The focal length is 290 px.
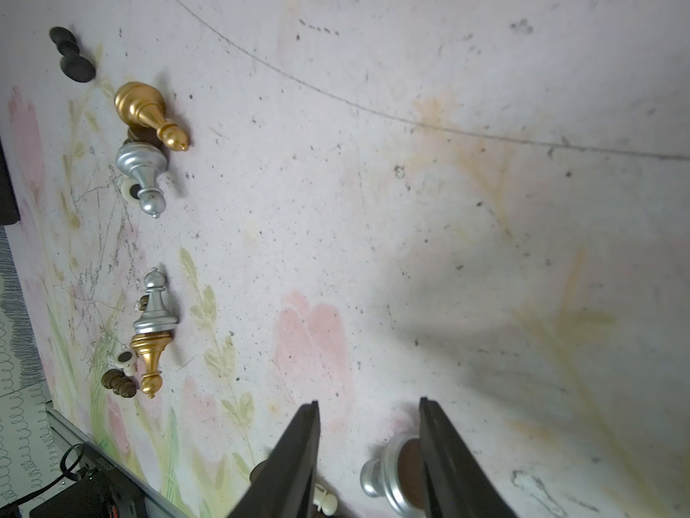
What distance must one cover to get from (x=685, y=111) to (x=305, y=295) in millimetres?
137

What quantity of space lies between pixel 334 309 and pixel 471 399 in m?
0.065

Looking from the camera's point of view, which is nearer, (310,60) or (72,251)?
(310,60)

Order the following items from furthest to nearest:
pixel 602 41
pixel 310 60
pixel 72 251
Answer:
pixel 72 251, pixel 310 60, pixel 602 41

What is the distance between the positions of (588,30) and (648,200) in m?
0.043

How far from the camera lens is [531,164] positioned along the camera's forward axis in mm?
81

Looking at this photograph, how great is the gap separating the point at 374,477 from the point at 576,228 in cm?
12.4

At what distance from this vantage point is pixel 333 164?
0.121 meters

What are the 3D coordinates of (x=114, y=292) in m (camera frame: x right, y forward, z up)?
(-0.216, 0.289, -0.029)

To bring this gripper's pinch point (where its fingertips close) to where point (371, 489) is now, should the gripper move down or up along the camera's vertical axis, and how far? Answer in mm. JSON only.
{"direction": "down", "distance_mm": 51}

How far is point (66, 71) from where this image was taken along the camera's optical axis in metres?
0.221

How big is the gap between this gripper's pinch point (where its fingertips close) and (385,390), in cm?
3.2

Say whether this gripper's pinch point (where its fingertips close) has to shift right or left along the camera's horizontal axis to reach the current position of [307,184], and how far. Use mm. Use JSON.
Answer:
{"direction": "left", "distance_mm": 24}

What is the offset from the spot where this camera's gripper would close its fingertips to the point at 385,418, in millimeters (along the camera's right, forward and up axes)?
(11, 33, -17)

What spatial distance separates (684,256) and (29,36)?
19.43 inches

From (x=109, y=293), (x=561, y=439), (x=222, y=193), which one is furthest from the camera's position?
(x=109, y=293)

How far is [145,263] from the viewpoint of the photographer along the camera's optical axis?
0.785 ft

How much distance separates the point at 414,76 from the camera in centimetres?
9.5

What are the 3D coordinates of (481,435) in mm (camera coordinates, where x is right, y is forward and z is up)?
(50, 104, -60)

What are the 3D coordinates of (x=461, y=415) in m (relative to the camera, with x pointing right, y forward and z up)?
(0.044, 0.108, -0.055)

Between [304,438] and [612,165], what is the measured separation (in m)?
0.105

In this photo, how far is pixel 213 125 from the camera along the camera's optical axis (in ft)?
0.528

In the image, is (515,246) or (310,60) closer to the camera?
(515,246)

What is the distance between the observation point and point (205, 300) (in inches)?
7.79

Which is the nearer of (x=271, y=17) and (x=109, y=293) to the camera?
(x=271, y=17)

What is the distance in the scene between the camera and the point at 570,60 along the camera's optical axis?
71 millimetres

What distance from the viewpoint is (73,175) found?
0.974ft
